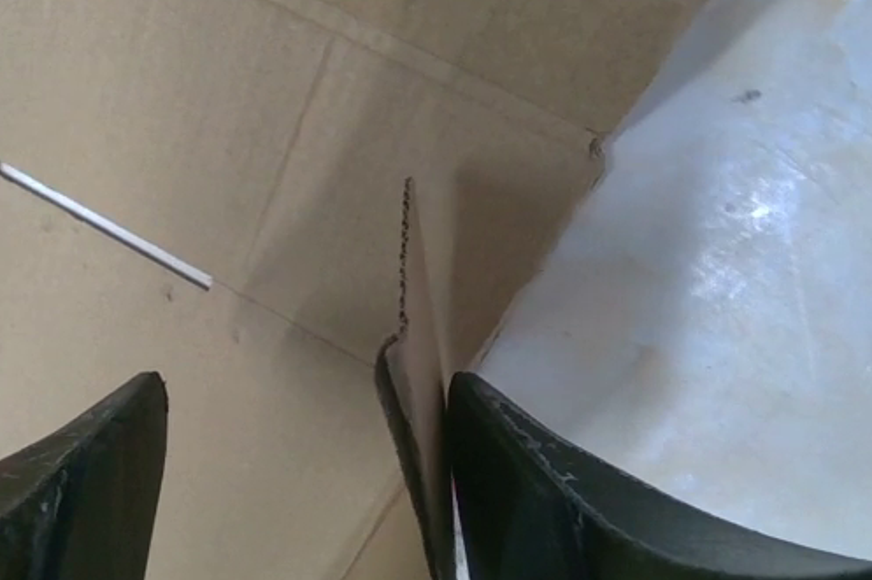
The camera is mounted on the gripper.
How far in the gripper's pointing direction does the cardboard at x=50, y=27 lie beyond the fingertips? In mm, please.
64 mm

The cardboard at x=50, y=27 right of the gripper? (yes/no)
No

